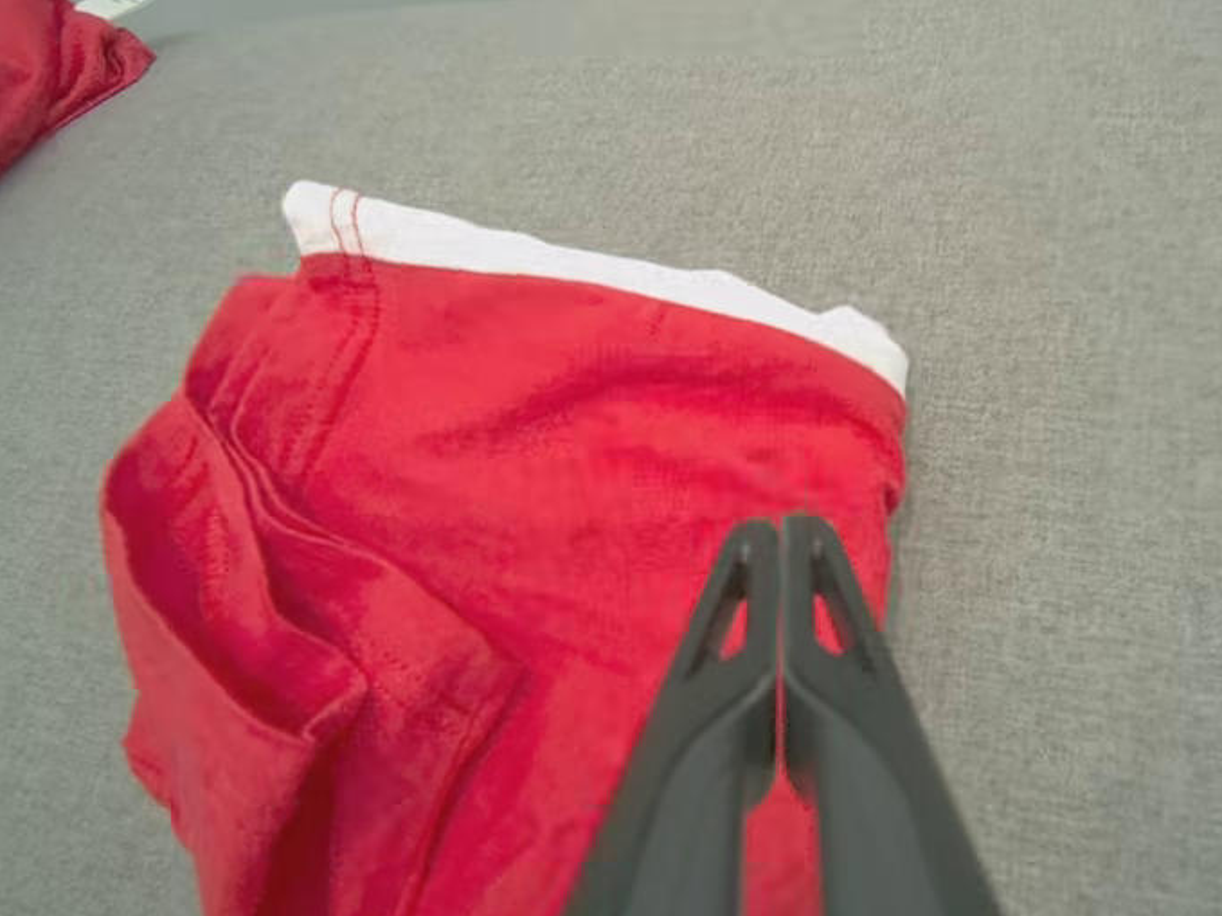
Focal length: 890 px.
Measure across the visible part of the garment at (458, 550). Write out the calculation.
Actual size ~ 15.0 cm
Edges: (198, 877), (682, 271)
Size in the image = sqrt((682 - 198)**2 + (877 - 271)**2) = 776 px
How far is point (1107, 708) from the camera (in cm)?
18.5
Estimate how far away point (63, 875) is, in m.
0.23
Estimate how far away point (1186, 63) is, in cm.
27.1
